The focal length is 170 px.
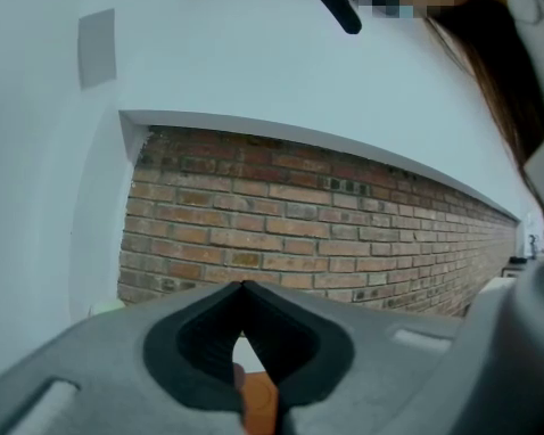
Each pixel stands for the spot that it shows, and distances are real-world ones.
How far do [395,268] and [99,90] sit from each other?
1269mm

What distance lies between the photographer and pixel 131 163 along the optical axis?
450mm

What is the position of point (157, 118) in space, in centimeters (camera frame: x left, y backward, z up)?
(34.4, -40.3, 30.1)

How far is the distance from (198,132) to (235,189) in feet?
0.821

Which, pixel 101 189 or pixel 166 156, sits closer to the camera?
pixel 101 189

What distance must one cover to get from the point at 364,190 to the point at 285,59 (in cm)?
58.6

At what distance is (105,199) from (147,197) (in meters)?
0.137

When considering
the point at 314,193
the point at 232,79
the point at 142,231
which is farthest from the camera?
the point at 314,193

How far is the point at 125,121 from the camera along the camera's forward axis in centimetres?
37.1

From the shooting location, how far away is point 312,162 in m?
0.625

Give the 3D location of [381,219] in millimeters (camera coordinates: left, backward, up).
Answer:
(-466, -691, -15)

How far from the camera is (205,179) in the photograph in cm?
52.7

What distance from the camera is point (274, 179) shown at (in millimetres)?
585

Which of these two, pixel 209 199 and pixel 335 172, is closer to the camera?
pixel 209 199

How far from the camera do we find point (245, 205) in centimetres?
55.4

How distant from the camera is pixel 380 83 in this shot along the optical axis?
0.586 m

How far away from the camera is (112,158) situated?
357 mm

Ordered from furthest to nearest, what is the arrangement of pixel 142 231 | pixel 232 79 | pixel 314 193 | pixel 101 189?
pixel 314 193, pixel 142 231, pixel 232 79, pixel 101 189

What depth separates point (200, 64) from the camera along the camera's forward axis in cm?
39.2

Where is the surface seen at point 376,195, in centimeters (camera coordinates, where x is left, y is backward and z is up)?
(-44.4, -69.1, 8.5)

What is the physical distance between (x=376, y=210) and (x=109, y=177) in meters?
0.969

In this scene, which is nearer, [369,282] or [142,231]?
[142,231]

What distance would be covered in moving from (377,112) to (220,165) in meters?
0.626
